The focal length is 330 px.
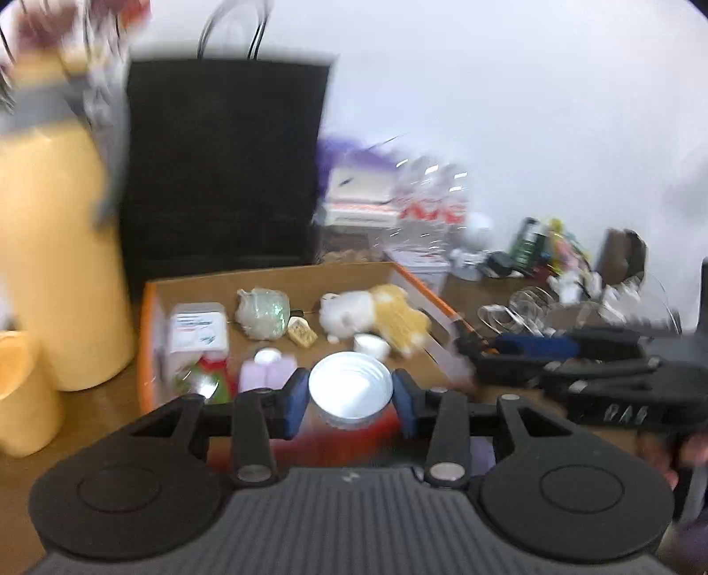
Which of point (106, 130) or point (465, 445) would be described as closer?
point (465, 445)

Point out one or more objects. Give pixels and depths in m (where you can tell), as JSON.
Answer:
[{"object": "white carton", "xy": [199, 336], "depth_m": 0.297}, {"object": "black paper bag", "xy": [226, 177], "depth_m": 0.353}, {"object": "small white cup", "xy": [371, 346]}, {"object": "tall yellow vase", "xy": [58, 248]}, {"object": "white cap", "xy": [268, 356], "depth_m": 0.301}]

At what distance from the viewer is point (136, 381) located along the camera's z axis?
276 mm

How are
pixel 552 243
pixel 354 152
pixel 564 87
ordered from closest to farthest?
pixel 354 152 < pixel 564 87 < pixel 552 243

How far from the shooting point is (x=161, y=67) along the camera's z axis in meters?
0.256

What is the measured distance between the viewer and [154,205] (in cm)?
33.5

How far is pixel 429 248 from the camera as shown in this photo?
23.39 inches

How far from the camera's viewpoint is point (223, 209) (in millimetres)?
371

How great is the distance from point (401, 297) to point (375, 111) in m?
0.295

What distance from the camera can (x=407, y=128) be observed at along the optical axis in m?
0.491

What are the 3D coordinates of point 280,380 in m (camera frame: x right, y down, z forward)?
(-0.061, 0.071, 0.264)

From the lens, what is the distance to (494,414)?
9.0 centimetres

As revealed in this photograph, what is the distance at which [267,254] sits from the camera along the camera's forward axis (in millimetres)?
422

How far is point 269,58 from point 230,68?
4.5 centimetres

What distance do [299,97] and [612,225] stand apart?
1093 millimetres

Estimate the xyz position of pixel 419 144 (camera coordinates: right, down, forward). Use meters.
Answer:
(0.112, -0.254, 0.514)

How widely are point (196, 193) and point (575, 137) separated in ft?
2.706

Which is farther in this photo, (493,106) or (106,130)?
(493,106)
